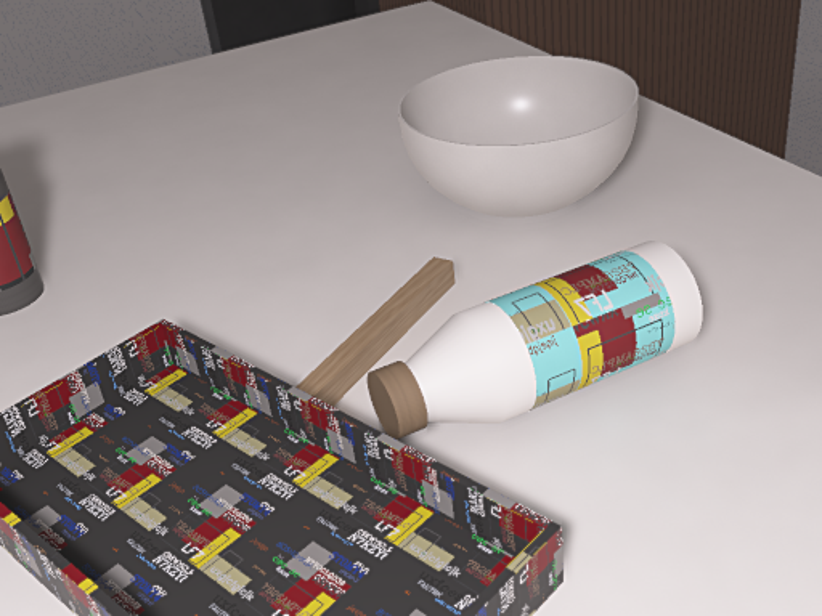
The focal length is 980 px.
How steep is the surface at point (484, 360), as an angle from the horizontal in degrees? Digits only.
50

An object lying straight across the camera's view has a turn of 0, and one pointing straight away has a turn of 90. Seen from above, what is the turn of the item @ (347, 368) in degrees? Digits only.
59

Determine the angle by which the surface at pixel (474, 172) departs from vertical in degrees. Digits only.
9

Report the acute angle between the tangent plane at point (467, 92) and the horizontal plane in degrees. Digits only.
81

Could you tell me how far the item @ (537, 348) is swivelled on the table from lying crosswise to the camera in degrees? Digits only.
27

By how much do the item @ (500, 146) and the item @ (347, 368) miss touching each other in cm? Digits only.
5.1

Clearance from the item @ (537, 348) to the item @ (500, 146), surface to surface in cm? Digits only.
8.7

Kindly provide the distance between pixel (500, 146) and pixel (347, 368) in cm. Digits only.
15.4

